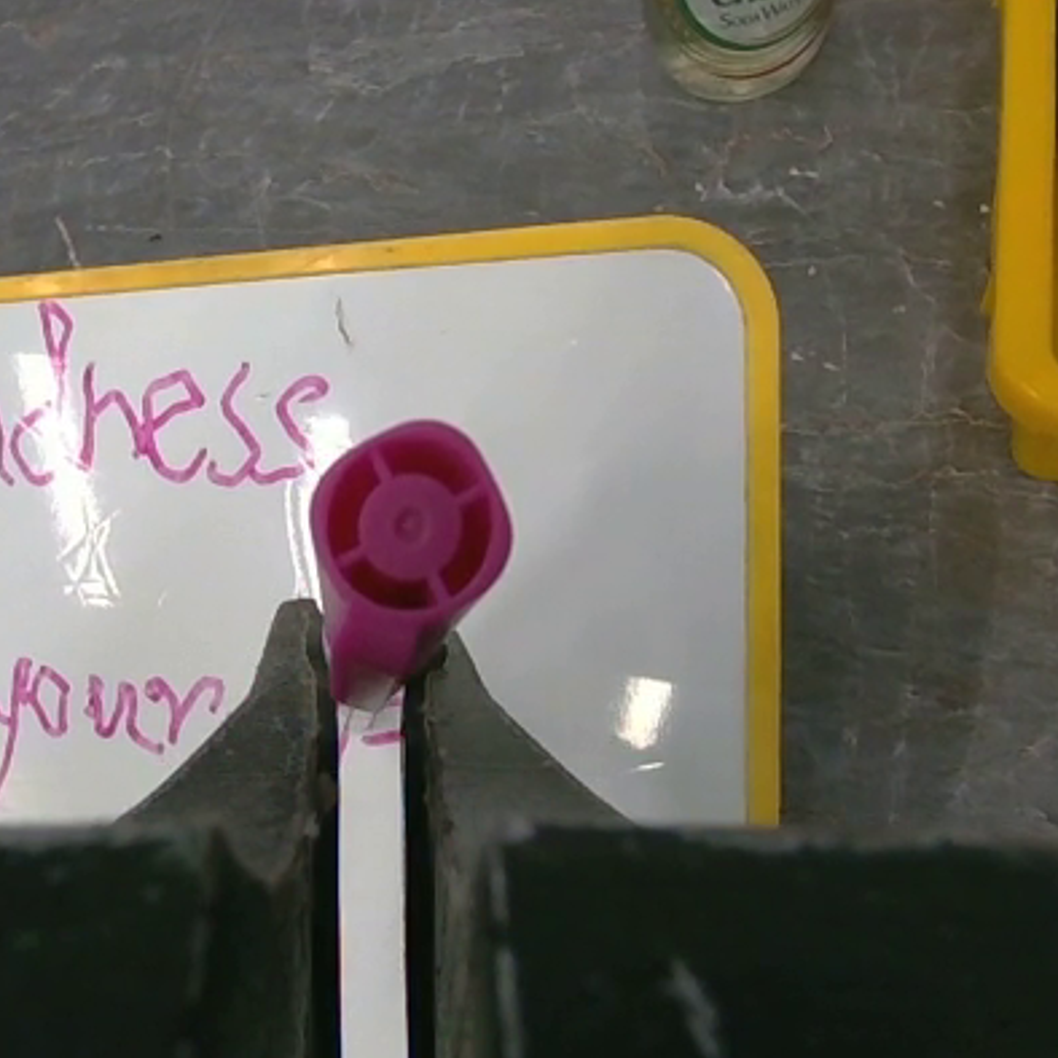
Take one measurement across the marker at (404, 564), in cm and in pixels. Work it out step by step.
Real span ≈ 1.3 cm
Opposite edges: (319, 575), (509, 551)
Apparent span = √((509 - 319)² + (575 - 551)²) = 192 px
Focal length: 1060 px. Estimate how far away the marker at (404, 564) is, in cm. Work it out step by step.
Distance = focal length · real span / apparent span = 1060 · 1.3 / 192 = 7.2 cm
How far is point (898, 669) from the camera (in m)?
0.280
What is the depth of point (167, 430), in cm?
23.2
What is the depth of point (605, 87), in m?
0.402
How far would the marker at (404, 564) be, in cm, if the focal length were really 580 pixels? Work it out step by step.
Distance = focal length · real span / apparent span = 580 · 1.3 / 192 = 3.9 cm
